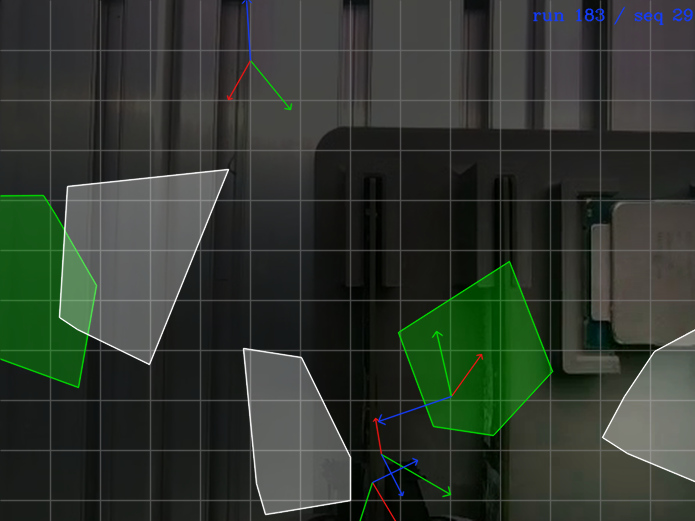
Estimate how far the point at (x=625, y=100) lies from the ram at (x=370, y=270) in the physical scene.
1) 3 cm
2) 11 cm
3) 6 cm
2) 11 cm
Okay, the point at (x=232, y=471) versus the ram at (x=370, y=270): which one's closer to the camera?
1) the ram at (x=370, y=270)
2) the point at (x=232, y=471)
1) the ram at (x=370, y=270)
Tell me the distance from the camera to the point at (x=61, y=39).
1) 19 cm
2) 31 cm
1) 19 cm
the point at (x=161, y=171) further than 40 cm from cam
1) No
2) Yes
1) No
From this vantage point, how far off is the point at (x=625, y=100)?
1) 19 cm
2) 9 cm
1) 19 cm
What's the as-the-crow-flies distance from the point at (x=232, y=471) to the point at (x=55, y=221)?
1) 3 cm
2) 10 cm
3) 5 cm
2) 10 cm
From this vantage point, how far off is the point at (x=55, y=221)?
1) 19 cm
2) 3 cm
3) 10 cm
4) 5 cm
1) 19 cm
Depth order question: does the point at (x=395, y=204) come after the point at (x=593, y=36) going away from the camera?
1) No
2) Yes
1) No
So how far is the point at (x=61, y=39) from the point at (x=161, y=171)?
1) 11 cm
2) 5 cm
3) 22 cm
2) 5 cm
